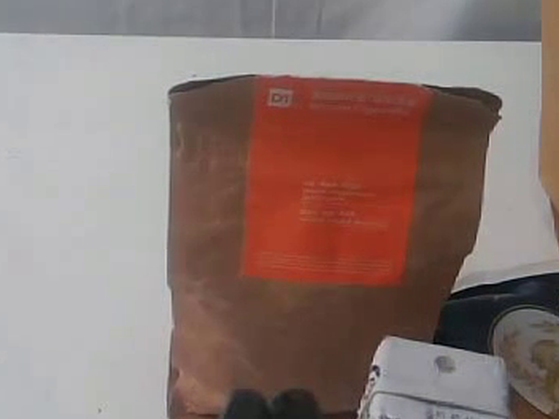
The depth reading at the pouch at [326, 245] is 30.9 cm.
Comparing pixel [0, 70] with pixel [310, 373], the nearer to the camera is pixel [310, 373].
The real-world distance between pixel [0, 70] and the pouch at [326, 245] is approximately 45.3 cm.
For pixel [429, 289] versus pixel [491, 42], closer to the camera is pixel [429, 289].
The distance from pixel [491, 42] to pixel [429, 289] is 54.1 cm.
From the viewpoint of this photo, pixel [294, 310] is 31.9 cm away.
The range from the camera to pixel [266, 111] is 29.2 cm.
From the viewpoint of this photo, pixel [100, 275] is 45.0 cm away.
